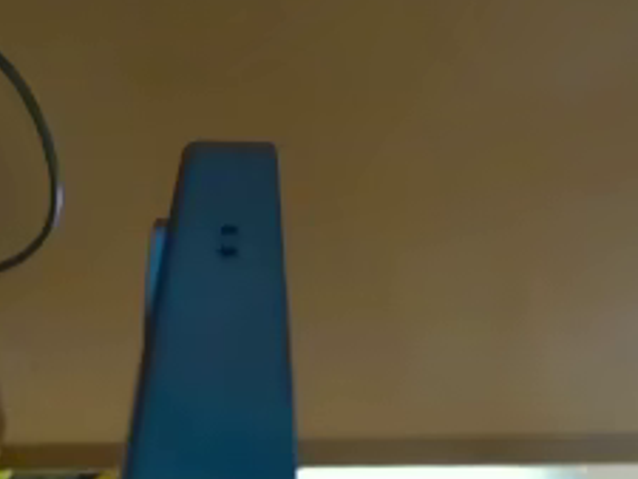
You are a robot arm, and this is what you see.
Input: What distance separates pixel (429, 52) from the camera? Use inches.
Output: 30in
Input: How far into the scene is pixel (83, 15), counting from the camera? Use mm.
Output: 746mm
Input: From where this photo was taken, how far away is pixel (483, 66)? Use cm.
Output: 78cm
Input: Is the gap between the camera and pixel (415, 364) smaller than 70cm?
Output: no
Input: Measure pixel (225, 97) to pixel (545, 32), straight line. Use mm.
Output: 268mm
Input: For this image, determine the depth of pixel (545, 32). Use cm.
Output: 77cm
